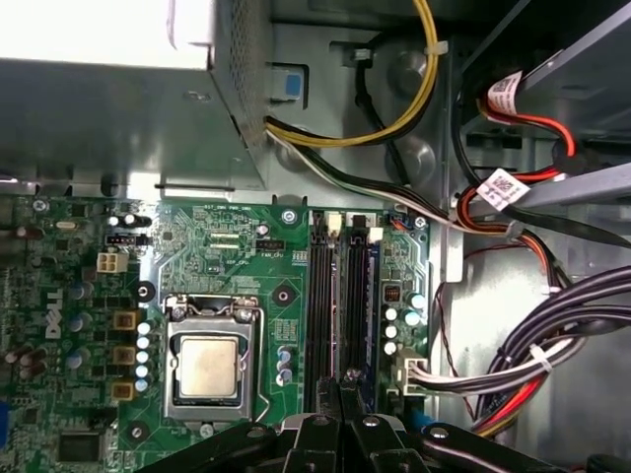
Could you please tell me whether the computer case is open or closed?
Open
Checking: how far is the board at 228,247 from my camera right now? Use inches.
8 inches
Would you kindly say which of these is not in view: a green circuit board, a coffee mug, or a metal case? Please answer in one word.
Mug
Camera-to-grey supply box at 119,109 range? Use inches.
4 inches
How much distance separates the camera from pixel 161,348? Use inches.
8 inches
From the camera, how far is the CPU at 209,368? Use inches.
8 inches
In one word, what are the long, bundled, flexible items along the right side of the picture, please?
Cables
